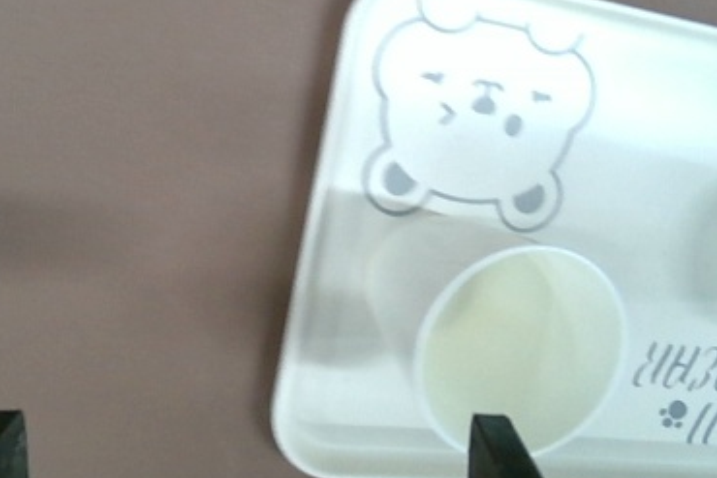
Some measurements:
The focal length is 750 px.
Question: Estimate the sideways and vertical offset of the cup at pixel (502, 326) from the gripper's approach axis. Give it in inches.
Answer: It's 4.0 inches right and 0.9 inches down in the gripper's frame.

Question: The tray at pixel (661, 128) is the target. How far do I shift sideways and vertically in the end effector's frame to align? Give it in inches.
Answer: Go 6.9 inches right and 2.6 inches up.

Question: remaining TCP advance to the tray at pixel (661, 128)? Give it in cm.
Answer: 17.8 centimeters more.

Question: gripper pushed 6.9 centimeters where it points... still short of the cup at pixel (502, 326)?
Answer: Yep

